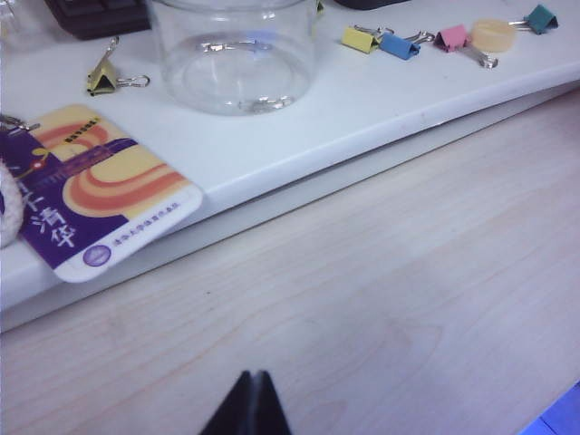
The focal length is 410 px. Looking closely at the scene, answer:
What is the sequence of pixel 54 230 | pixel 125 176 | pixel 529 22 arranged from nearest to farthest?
1. pixel 54 230
2. pixel 125 176
3. pixel 529 22

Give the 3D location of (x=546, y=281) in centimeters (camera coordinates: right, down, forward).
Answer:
(14.4, 3.6, 24.0)

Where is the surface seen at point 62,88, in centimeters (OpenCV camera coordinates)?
(-14.8, -8.2, 26.0)

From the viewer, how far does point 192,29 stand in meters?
0.219

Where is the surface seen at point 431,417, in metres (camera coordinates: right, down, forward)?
(0.061, 0.090, 0.187)

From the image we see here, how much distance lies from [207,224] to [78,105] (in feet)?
0.334

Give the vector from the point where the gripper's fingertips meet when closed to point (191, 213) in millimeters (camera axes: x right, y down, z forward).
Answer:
(-39, -40, 93)

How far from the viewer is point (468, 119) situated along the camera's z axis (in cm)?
29.0

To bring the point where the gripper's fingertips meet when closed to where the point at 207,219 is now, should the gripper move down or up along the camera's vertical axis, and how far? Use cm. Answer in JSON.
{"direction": "up", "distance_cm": 3.7}

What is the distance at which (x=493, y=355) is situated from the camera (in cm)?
20.8

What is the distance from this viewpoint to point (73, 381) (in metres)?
0.193

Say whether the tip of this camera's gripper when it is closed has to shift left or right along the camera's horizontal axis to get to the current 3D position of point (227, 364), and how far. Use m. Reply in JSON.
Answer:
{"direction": "left", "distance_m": 0.025}

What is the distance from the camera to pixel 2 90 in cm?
25.6

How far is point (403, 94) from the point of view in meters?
0.267

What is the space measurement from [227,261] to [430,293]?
0.118 metres

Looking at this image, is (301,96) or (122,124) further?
(301,96)

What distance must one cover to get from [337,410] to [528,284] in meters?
0.135

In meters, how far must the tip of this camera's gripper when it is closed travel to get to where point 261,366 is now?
0.112

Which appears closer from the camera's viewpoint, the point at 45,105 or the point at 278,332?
the point at 278,332

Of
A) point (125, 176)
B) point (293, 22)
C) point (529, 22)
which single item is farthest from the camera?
point (529, 22)

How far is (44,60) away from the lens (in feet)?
0.934

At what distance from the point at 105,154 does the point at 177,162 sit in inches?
1.34

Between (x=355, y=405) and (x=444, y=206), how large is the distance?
0.150 meters

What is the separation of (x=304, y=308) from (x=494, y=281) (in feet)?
0.368

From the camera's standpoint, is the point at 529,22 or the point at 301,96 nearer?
the point at 301,96

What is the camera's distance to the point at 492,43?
0.309 metres

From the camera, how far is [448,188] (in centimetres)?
29.3
